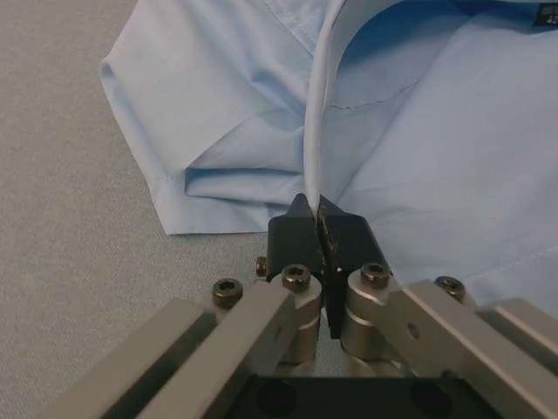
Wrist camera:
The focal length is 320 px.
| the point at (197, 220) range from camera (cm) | 16.9 |
